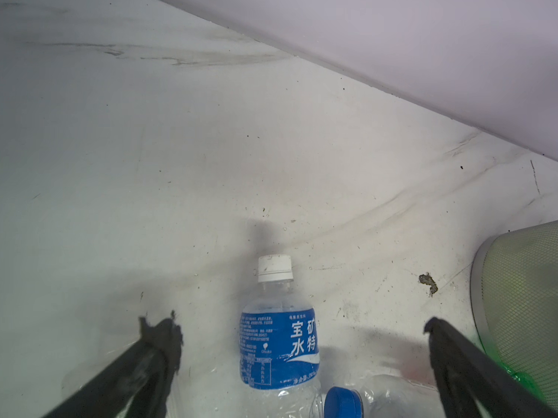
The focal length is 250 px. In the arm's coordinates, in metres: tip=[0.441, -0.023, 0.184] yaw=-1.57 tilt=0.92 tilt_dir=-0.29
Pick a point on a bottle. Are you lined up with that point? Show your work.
Bottle: pixel (279, 327)
Where the gripper would land, going straight down: (254, 319)
Error right in the picture: about 0.017 m
Error up in the picture: about -0.005 m
Picture right, in the arm's axes = (cos(yaw), sin(yaw)) = (cos(-1.57), sin(-1.57)) = (0.001, -1.000)
Picture up, in the arm's axes = (-sin(yaw), cos(yaw)) = (1.000, 0.001)
Move = error right * picture right + error up * picture up = 0.017 * (0.001, -1.000) + (-0.005) * (1.000, 0.001) = (-0.005, -0.017) m
Goal = tip + move = (0.441, -0.023) + (-0.005, -0.017) = (0.436, -0.040) m
Distance to move = sqrt((-0.005)^2 + (-0.017)^2) = 0.018 m
Lined up (within 0.02 m)? 0.018 < 0.02, so yes
